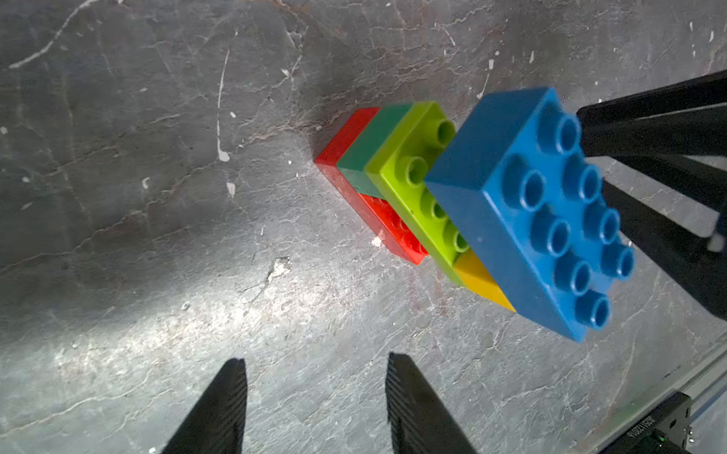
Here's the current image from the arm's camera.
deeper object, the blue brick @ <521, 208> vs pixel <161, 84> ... Pixel <161, 84>
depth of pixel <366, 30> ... 149mm
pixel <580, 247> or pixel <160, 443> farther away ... Pixel <160, 443>
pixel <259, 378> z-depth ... 154mm
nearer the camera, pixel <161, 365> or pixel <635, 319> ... Pixel <161, 365>
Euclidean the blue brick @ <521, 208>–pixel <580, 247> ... 31mm
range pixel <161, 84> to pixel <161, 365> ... 98mm
